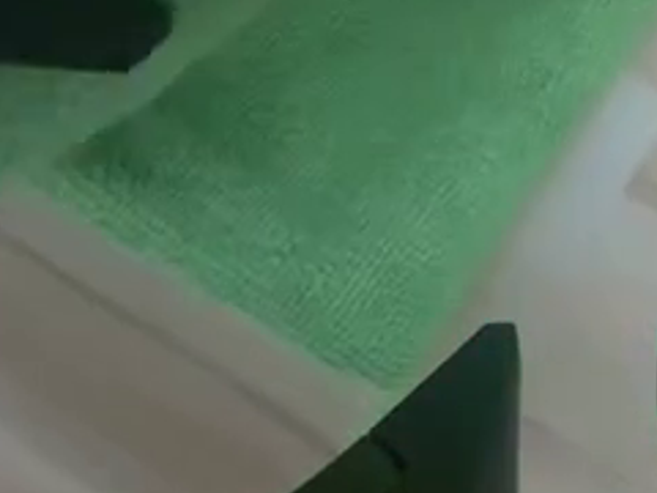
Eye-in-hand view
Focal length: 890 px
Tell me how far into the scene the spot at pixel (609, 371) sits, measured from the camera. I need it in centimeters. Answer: 17.6 centimeters from the camera.
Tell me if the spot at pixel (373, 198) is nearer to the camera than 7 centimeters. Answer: no
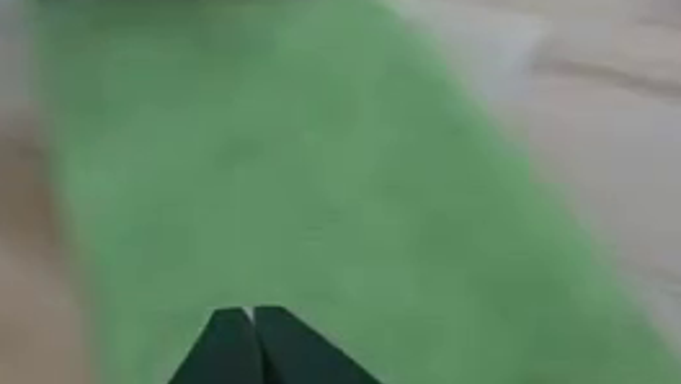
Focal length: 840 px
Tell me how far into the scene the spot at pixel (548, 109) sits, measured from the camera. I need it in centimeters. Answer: 22.3 centimeters from the camera.
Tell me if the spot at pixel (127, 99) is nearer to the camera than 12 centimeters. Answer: no
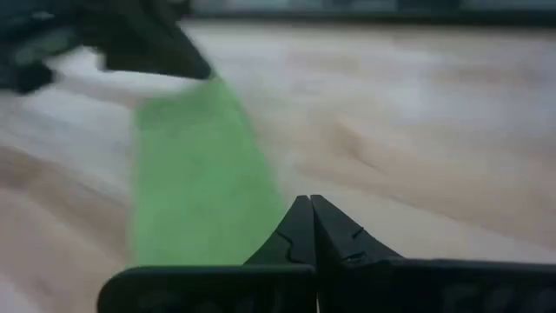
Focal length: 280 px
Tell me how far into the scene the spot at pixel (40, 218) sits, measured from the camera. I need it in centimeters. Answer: 23.0 centimeters from the camera.
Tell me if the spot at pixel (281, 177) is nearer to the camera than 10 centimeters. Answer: no
